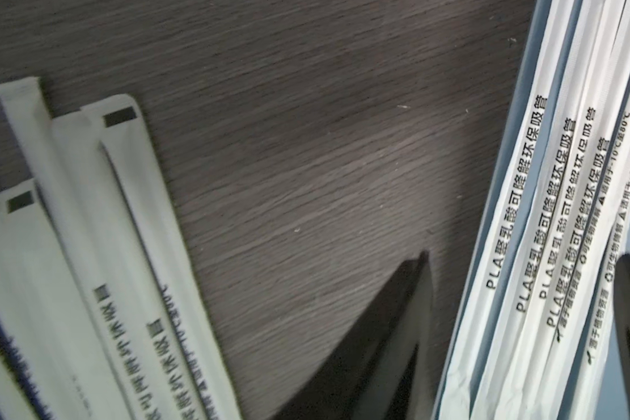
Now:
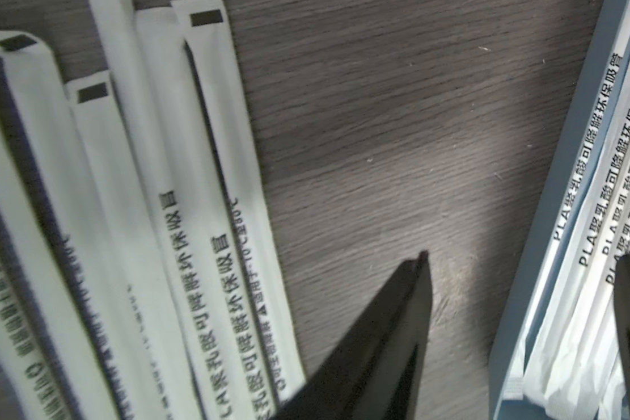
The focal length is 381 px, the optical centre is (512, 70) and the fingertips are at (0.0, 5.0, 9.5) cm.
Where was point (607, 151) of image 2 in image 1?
[539, 196]
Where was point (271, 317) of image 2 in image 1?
[212, 391]
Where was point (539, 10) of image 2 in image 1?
[458, 60]
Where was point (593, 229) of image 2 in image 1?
[529, 275]
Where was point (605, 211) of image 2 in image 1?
[539, 256]
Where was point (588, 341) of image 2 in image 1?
[533, 384]
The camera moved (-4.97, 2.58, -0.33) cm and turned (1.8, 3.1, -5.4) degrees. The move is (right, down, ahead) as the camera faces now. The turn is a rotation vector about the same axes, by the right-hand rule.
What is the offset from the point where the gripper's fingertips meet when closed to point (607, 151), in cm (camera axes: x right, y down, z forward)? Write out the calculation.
Match in image 1: (539, 196)
Lens distortion: small
With the camera's turn undone = (539, 196) rotated by (-1.8, -3.1, 5.4) degrees = (506, 210)
Disparity in x = 506 - 607 = -101 px
Pixels from centre = 506 - 512 = -6 px
Depth = (focal length * move right - pixels from centre * move ahead) / disparity = (381 * (-4.97) - (-6) * (-0.33)) / (-101) = (-1893.57 - 1.98) / (-101) = -1895.55 / (-101) = 18.8 cm
Right of the camera ~ 4.7 cm
Down from the camera ~ 3.8 cm
From the fingertips = (right, down, depth) - fingertips = (4.7, 3.8, 18.8) - (0.0, 5.0, 9.5) = (4.7, -1.2, 9.3) cm
Would closing now pinch that exact spot? no
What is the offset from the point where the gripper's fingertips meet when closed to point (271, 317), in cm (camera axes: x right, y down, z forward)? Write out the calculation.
Match in image 1: (212, 391)
Lens distortion: small
With the camera's turn undone = (212, 391) rotated by (-1.8, -3.1, 5.4) degrees = (136, 395)
Disparity in x = 136 - 271 = -135 px
Pixels from centre = 136 - 512 = -376 px
Depth = (focal length * move right - pixels from centre * move ahead) / disparity = (381 * (-4.97) - (-376) * (-0.33)) / (-135) = (-1893.57 - 124.08) / (-135) = -2017.65 / (-135) = 14.9 cm
Right of the camera ~ -9.4 cm
Down from the camera ~ 9.1 cm
From the fingertips = (right, down, depth) - fingertips = (-9.4, 9.1, 14.9) - (0.0, 5.0, 9.5) = (-9.4, 4.1, 5.4) cm
Would closing now pinch that exact spot? no
